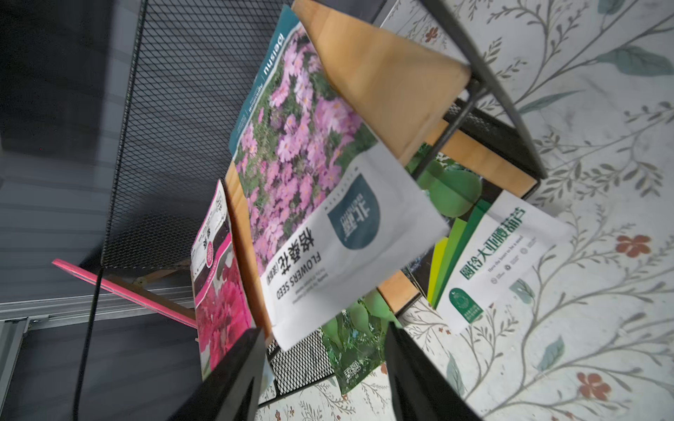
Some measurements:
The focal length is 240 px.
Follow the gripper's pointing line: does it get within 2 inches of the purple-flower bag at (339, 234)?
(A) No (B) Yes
(B)
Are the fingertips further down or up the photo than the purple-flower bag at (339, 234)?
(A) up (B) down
(B)
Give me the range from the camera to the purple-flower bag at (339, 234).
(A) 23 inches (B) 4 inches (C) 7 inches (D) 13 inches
(B)
